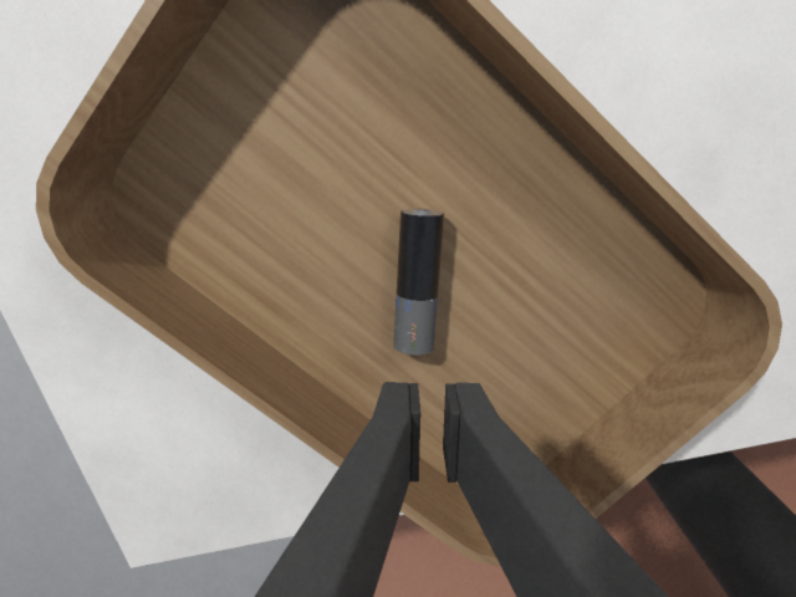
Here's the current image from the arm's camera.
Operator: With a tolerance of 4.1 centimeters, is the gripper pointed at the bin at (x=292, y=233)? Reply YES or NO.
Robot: NO
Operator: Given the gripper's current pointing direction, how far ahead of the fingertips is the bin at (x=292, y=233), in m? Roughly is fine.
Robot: I'd say 0.14 meters.
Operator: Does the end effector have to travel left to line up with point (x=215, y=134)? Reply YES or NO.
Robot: YES
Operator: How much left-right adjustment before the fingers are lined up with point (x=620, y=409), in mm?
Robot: Just about 113 millimeters right.
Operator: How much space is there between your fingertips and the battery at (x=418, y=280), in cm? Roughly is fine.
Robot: About 12 centimeters.
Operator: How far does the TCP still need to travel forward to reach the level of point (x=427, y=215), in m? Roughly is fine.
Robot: 0.12 meters forward.
